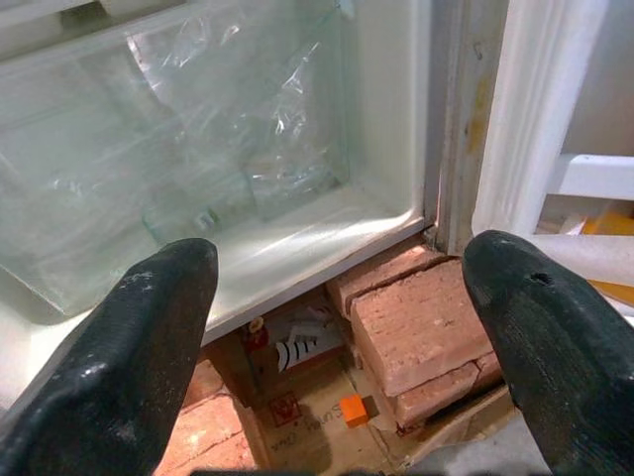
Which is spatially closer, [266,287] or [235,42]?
[235,42]

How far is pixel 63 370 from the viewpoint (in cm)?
5.6

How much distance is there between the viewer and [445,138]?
1.096 feet

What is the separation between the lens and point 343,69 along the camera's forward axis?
15.17 inches

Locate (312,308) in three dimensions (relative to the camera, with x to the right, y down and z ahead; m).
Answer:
(-0.011, 0.111, 0.632)

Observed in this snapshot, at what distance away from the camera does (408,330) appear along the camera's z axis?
0.40 m

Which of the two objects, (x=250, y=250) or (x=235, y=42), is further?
(x=250, y=250)

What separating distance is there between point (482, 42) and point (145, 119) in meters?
0.25

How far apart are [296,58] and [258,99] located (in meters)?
0.05

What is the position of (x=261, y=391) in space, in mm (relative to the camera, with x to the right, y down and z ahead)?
(-81, 214, 564)

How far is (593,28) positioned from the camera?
0.585ft

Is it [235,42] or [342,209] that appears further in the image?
[342,209]

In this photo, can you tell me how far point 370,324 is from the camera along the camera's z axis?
0.41 metres

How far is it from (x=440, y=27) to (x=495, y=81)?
0.201ft

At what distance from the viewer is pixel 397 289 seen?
0.43 metres

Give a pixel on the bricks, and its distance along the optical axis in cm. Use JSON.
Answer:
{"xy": [416, 332], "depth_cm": 39.4}

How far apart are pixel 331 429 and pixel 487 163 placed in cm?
39.4

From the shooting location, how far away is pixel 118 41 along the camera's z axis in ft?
0.92
